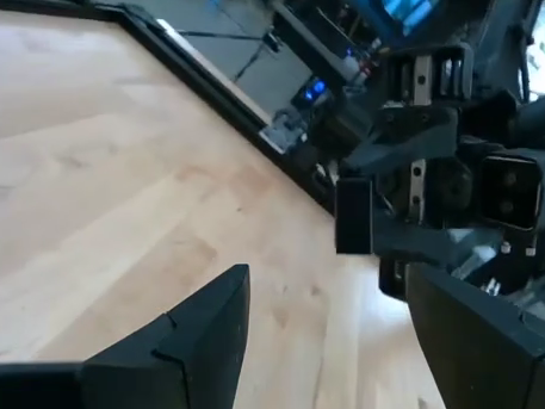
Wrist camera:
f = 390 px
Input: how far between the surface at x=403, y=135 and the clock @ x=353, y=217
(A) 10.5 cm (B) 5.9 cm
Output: A
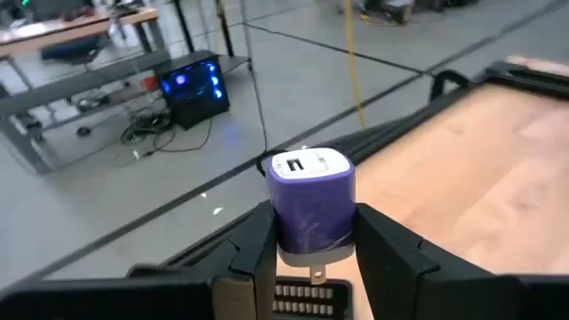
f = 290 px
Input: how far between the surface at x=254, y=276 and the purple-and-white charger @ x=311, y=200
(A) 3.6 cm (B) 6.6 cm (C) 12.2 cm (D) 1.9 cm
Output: A
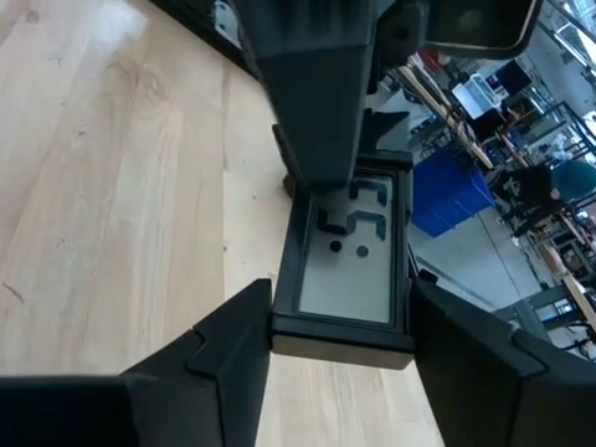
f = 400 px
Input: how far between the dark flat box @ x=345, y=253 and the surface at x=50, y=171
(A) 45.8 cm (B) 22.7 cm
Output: B
